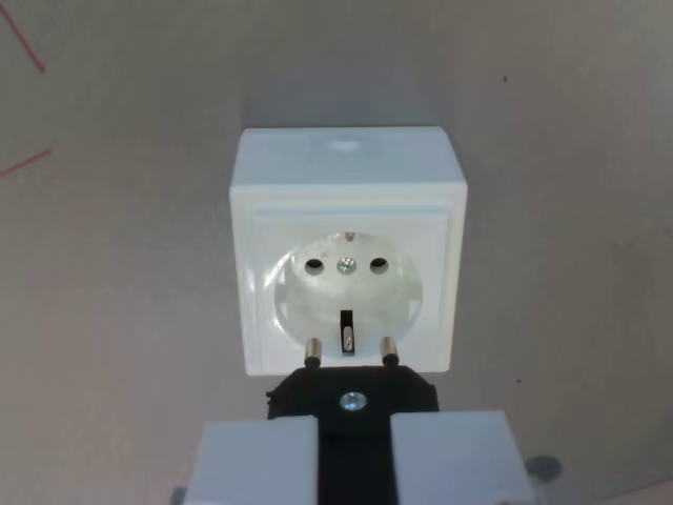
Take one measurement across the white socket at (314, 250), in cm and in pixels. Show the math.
Physical span ≈ 5.9 cm
Endpoints: (236, 252), (459, 248)
Span in the image = √((459 - 236)² + (252 - 248)²) = 223 px
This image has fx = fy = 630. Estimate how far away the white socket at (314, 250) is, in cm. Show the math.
Distance from the camera = focal length · physical span / span in the image = 630 · 5.9 / 223 = 16.7 cm
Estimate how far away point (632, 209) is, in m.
0.22
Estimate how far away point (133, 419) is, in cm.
25.5
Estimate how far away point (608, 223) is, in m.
0.22
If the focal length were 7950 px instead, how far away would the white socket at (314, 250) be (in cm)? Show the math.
Distance from the camera = focal length · physical span / span in the image = 7950 · 5.9 / 223 = 210.3 cm
